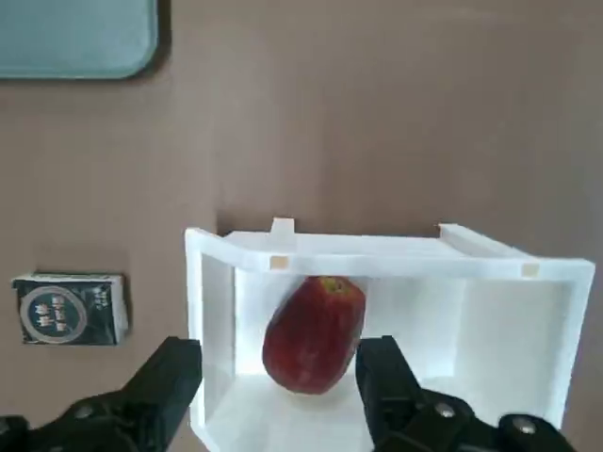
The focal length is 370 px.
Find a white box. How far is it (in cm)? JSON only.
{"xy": [377, 247], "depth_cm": 26.1}
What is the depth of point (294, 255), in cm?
18.8
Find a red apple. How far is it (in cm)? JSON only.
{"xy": [315, 332], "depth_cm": 24.8}
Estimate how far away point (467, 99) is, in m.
0.281
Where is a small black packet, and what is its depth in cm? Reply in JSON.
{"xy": [66, 309], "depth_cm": 27.9}
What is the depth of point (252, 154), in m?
0.285
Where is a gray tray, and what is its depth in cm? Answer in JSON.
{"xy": [76, 38], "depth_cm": 26.4}
